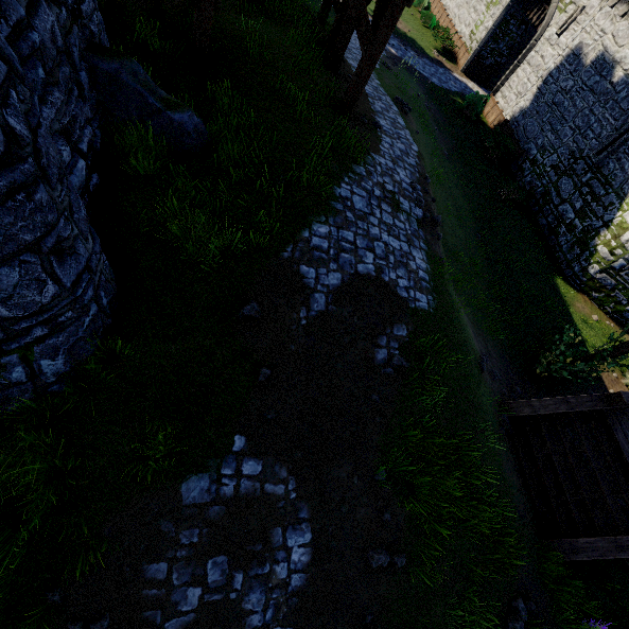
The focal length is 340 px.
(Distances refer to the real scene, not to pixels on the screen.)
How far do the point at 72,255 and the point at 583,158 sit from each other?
21694 mm

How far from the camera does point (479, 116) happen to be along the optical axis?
2251 centimetres

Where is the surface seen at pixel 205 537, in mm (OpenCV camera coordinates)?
(-1597, 3271, 5073)

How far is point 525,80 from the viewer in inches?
800

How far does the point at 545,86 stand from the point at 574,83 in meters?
1.82

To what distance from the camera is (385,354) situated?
6.64 metres

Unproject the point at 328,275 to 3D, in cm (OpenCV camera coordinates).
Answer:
(28, -78, 667)

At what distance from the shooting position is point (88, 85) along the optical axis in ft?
16.8

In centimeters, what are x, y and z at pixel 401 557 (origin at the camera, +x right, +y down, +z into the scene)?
(144, 399, 563)

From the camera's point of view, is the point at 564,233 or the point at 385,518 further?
the point at 564,233

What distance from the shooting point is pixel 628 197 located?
14.6 m

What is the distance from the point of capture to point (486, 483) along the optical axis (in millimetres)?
6936

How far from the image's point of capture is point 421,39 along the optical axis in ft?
84.5

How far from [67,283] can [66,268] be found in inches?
7.0

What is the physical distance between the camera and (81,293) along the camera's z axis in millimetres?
4359

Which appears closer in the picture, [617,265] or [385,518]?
[385,518]

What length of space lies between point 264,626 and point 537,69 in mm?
27767

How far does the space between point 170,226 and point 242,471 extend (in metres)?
4.18

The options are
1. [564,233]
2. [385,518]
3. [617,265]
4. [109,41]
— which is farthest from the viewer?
[564,233]

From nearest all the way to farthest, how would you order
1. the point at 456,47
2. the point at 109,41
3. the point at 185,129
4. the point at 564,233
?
the point at 185,129
the point at 109,41
the point at 564,233
the point at 456,47

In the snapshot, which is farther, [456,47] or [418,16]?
[418,16]

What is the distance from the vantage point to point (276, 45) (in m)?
9.19

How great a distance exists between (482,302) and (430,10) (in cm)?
3199
